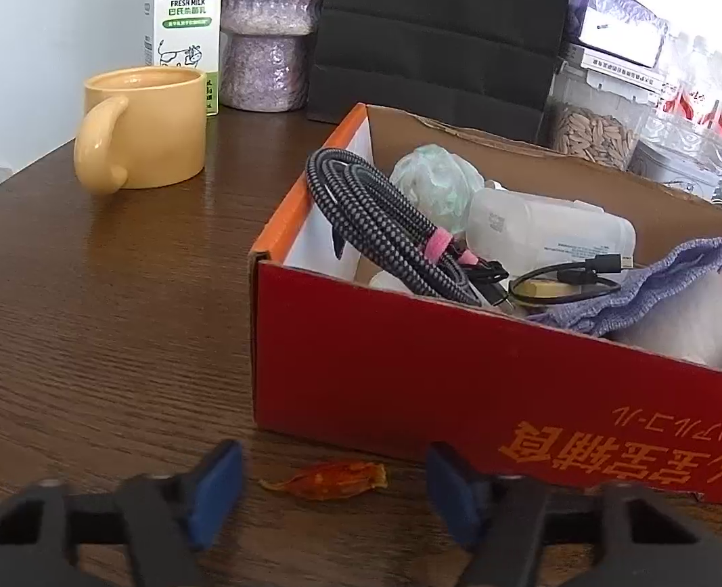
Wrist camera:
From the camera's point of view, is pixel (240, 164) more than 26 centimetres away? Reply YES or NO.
YES
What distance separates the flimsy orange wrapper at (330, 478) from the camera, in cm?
15.3 centimetres
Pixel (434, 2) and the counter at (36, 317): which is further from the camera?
pixel (434, 2)
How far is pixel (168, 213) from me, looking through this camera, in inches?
12.3 inches
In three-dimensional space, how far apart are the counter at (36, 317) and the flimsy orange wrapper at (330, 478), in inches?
6.5 inches
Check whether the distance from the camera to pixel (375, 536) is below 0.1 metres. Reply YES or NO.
NO
